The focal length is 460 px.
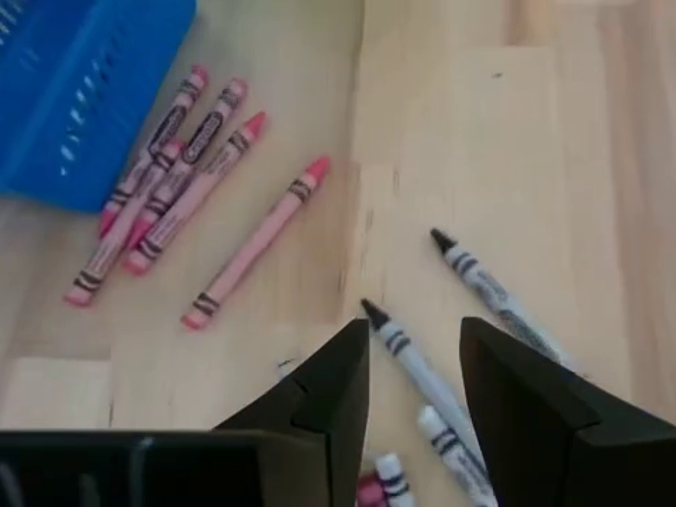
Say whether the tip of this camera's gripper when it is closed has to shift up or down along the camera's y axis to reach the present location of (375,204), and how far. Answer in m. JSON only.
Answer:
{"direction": "up", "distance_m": 0.040}

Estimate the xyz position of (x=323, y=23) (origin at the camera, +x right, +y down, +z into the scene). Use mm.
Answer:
(-7, -117, 232)

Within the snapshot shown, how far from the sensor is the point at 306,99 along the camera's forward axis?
8.62 inches

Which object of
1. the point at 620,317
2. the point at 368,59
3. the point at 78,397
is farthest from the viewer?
the point at 368,59

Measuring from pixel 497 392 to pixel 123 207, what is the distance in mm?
183

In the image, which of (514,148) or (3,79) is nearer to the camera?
(514,148)

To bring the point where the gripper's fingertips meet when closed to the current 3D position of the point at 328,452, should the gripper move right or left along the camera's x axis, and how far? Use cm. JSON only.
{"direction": "left", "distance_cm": 2.1}

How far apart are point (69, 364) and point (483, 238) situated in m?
0.177

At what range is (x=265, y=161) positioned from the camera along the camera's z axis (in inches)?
8.32

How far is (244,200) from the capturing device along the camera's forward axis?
0.678 ft

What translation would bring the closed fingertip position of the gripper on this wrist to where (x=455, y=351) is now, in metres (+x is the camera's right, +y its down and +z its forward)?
(0.025, 0.018, 0.063)

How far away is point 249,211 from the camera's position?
0.671 ft

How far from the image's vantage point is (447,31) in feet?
0.718

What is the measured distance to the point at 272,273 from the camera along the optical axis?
193mm

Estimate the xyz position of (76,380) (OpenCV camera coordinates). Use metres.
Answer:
(-0.104, 0.051, 0.192)

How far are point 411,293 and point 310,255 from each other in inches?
1.78

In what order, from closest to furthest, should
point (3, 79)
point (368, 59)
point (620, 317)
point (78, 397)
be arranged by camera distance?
point (620, 317)
point (78, 397)
point (368, 59)
point (3, 79)

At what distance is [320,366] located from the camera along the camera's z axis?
80mm

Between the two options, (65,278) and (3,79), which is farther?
(3,79)

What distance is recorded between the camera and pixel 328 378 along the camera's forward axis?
0.246 feet

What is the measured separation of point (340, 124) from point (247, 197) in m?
0.054

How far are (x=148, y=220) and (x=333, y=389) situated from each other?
0.523 feet

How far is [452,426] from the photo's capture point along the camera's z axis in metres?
0.159

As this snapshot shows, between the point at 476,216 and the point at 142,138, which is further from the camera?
the point at 142,138

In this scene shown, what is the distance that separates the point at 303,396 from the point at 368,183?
0.465ft

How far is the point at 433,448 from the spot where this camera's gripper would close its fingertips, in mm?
75

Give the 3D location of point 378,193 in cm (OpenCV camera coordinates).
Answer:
(1.8, -2.6, 19.7)
